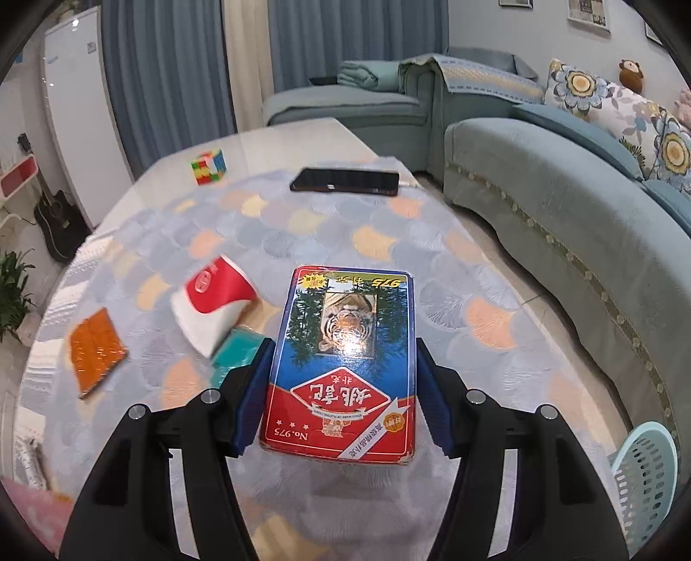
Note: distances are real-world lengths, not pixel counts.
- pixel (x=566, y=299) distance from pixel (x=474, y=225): 492 mm
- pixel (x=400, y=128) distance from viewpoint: 1034 mm
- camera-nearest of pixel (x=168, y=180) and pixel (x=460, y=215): pixel (x=168, y=180)
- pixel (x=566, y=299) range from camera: 592 mm
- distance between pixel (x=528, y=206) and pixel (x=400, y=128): 669 mm
